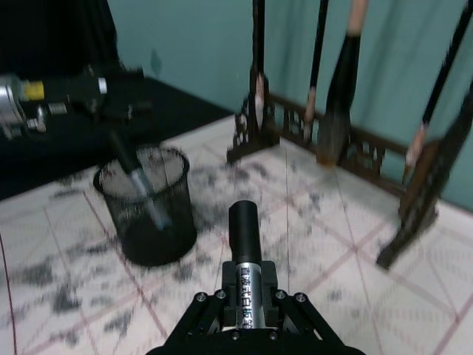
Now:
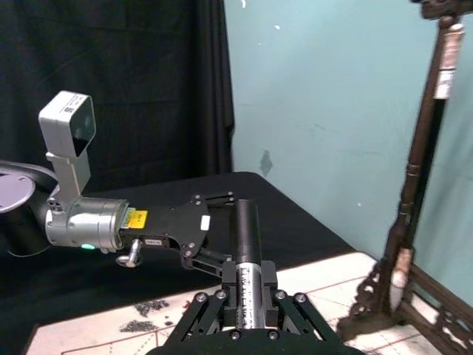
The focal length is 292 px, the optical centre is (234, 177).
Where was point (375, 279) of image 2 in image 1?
[247, 113]
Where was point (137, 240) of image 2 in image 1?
[40, 106]
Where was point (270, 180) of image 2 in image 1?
[163, 80]
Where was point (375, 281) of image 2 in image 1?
[247, 114]
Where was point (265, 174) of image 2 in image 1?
[157, 74]
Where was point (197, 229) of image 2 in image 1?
[97, 93]
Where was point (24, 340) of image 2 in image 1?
out of view
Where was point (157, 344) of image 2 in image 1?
[86, 198]
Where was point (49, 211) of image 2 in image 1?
out of view
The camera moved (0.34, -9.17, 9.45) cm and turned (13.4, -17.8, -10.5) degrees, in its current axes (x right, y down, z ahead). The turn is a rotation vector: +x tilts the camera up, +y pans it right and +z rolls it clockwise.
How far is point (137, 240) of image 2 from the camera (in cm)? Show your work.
Same point in image 1: (40, 106)
Lens distortion: small
With the camera's turn undone = (40, 106) rotated by (-13.4, 17.8, 10.5) degrees = (163, 159)
Shift in y = 159 - 240 = -81 px
Pixels from centre = 159 - 177 = -18 px
Depth = (focal length · move down - pixels from centre · move ahead) / shift = (292 · (-9.17) - (-18) · 9.45) / (-81) = (-2677.64 - (-170.1)) / (-81) = -2507.54 / (-81) = 31.0 cm
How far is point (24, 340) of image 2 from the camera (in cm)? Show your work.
Same point in image 1: out of view, so can't triangulate
Depth by eye ≈ 33.8 cm
